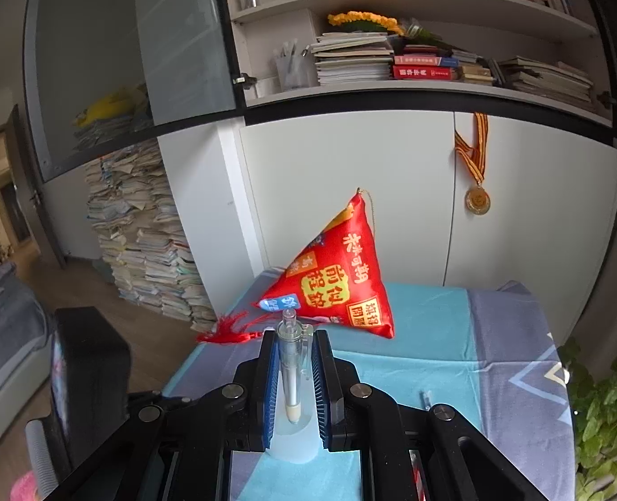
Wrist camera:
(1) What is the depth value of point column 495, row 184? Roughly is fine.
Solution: 51 cm
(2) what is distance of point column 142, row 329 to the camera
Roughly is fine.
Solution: 121 cm
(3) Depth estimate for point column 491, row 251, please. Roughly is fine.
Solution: 59 cm
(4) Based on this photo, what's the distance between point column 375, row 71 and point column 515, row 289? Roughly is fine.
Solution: 57 cm
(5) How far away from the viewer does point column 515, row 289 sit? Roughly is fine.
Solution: 43 cm
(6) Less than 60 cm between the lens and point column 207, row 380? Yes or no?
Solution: yes
